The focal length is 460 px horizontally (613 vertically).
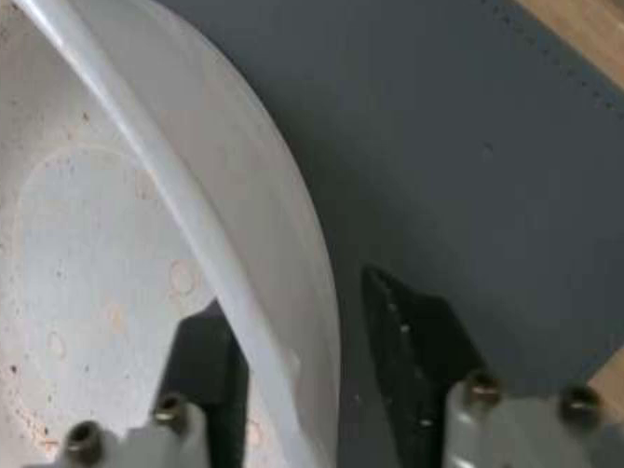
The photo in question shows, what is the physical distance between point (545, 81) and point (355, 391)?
0.11 metres

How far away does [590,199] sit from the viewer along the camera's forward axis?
0.15 metres

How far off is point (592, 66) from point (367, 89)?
0.06m

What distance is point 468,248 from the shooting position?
0.16 m

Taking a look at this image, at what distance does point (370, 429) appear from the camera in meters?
0.19

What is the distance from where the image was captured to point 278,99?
16.4 cm

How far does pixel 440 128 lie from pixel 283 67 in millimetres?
55

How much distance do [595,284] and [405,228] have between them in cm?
6.2

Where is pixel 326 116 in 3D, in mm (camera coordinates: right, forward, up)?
(5, 162, 31)

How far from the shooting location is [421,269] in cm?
16.9

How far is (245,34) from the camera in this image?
0.16 metres

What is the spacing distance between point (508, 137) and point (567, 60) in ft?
0.07

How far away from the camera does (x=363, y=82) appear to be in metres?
0.16

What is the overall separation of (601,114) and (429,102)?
48mm

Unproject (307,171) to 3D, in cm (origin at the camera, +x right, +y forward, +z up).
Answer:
(-0.2, 16.7, 1.7)

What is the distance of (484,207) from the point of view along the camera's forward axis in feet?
0.52

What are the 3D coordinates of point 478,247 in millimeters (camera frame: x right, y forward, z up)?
(57, 162, -4)

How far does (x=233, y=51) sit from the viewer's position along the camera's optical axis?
164 mm
